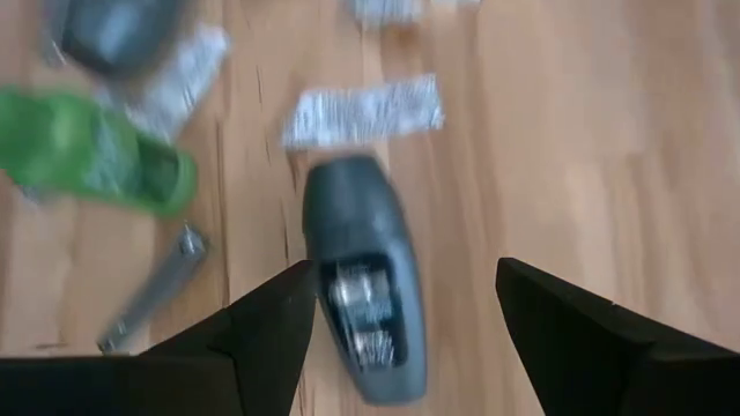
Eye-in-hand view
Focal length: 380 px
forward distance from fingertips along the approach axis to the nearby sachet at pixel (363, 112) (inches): 4.4
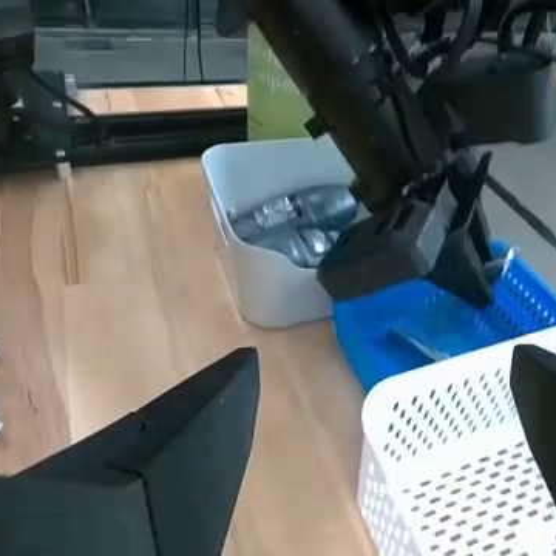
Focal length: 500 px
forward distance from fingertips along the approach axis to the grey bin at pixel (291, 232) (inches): 11.4
